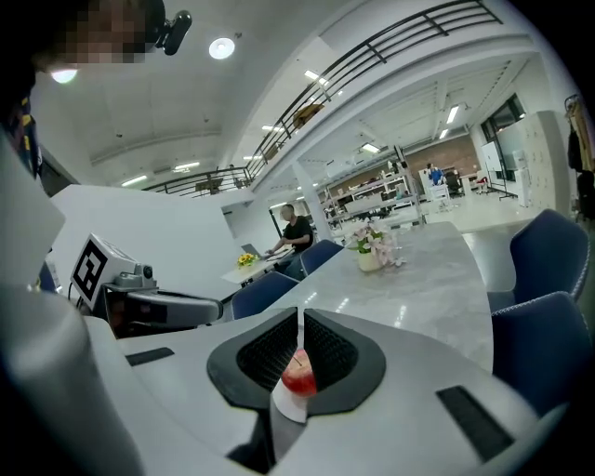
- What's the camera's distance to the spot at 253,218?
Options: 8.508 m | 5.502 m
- 5.502 m
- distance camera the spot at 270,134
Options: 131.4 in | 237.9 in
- 131.4 in
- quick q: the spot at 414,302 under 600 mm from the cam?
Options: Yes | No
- Yes
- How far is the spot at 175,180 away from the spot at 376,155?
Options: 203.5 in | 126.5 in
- 203.5 in
